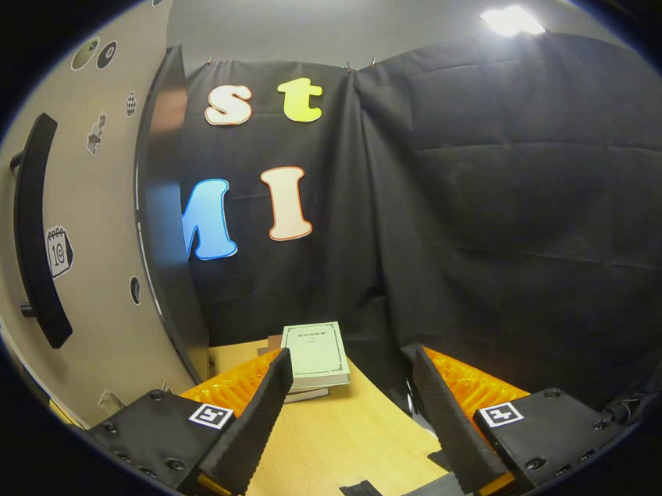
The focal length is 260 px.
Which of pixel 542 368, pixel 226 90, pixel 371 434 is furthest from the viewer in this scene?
pixel 226 90

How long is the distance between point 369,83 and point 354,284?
953 millimetres

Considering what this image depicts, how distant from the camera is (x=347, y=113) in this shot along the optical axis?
2.848ft

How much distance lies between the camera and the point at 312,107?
0.850 m

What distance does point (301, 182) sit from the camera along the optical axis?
2.811ft

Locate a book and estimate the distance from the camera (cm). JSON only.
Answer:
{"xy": [317, 351], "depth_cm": 54.9}

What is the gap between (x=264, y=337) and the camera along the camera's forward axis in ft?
2.746

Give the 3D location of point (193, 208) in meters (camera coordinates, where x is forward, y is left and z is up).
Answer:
(0.715, 0.456, 0.145)

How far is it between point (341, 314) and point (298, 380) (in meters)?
0.481

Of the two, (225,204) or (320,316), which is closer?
(225,204)

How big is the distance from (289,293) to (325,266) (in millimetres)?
175

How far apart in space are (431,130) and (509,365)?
904mm

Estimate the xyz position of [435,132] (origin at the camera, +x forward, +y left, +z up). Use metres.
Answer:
(0.659, -0.325, 0.421)

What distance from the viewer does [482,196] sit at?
592 millimetres

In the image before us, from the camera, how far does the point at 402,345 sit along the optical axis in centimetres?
81.4

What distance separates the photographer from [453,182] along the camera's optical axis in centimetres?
64.8

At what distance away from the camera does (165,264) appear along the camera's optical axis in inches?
15.11

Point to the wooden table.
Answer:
(335,438)

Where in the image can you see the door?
(101,273)

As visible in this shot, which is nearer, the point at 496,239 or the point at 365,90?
the point at 496,239
